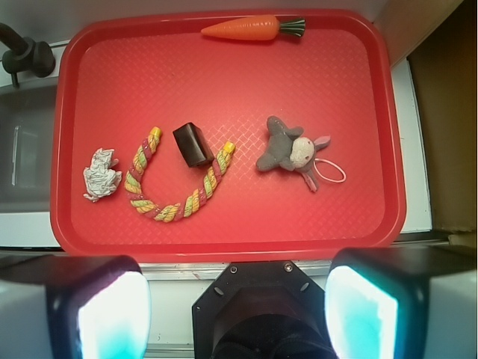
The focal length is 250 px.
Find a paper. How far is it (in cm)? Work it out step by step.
Location: (101, 173)
Opposite edges: (84, 175), (122, 174)
Size in pixels = √((122 - 84)² + (175 - 174)²) = 38 px
Actual size ≈ 4.4 cm
Depth = focal length · actual size / size in pixels = 250 · 4.4 / 38 = 28.9 cm
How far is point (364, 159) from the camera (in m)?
0.295
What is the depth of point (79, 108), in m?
0.314
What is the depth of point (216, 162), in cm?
29.1
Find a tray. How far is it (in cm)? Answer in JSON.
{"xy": [352, 81], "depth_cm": 30.4}
